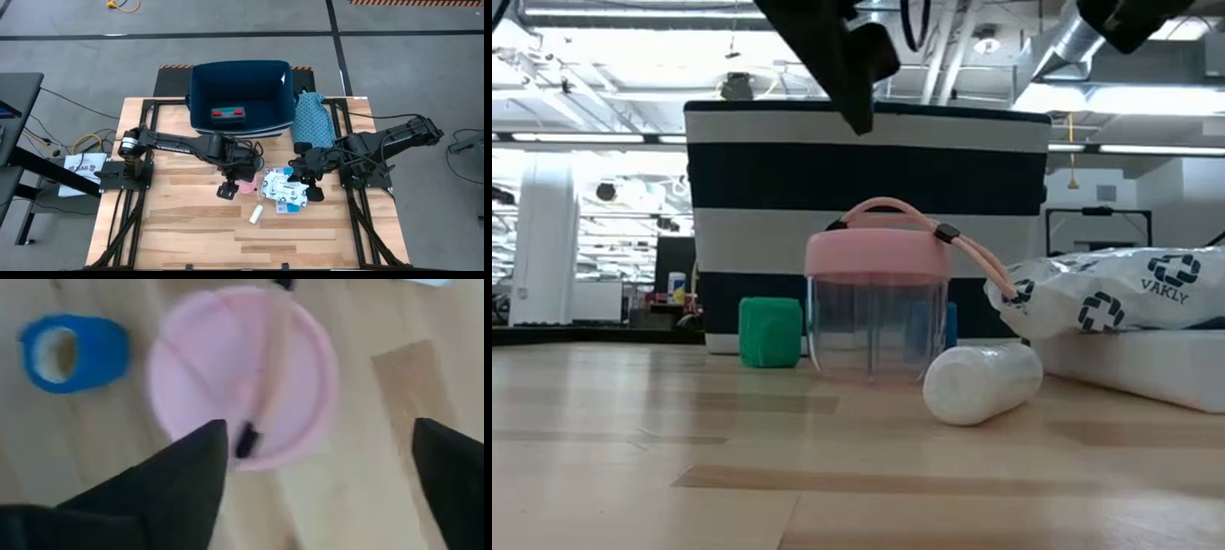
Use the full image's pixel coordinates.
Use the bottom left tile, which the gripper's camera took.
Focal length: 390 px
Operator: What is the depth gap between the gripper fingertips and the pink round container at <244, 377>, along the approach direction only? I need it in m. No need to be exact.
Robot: About 0.08 meters along the axis.
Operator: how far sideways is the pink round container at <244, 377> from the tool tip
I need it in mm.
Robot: It's 31 millimeters left.
